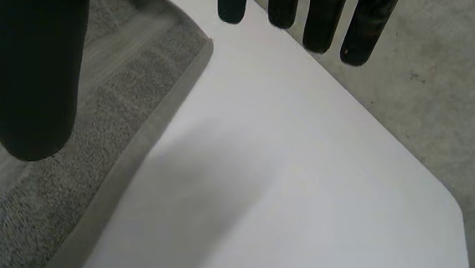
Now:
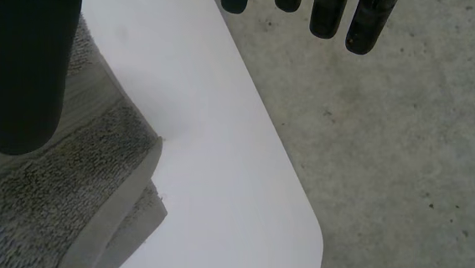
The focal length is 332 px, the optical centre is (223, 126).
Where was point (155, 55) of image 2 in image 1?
[235, 72]
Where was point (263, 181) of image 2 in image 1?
[367, 156]
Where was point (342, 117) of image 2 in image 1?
[431, 74]
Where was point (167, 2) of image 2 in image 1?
[232, 31]
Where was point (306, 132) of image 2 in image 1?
[398, 102]
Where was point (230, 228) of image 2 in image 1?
[346, 199]
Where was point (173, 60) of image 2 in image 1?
[251, 73]
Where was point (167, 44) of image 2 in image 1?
[242, 62]
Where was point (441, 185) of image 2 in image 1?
out of view
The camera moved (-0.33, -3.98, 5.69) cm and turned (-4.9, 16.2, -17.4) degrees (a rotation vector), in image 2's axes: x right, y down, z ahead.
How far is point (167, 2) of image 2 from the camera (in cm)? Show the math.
Match in image 1: (232, 31)
Lens distortion: small
With the camera's turn undone = (232, 31) rotated by (4.9, -16.2, 17.4) degrees = (171, -10)
Shift in y = -10 - 2 = -12 px
Pixels from centre = -10 - 126 = -136 px
Depth = (focal length * move down - pixels from centre * move ahead) / shift = (332 * (-3.98) - (-136) * 5.69) / (-12) = (-1321.36 - (-773.84)) / (-12) = -547.52 / (-12) = 45.6 cm
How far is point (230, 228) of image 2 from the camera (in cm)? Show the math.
Match in image 1: (346, 199)
Lens distortion: small
With the camera's turn undone = (346, 199) rotated by (4.9, -16.2, 17.4) degrees = (226, 184)
Shift in y = 184 - 228 = -44 px
Pixels from centre = 184 - 126 = 58 px
Depth = (focal length * move down - pixels from centre * move ahead) / shift = (332 * (-3.98) - 58 * 5.69) / (-44) = (-1321.36 - 330.02) / (-44) = -1651.38 / (-44) = 37.5 cm
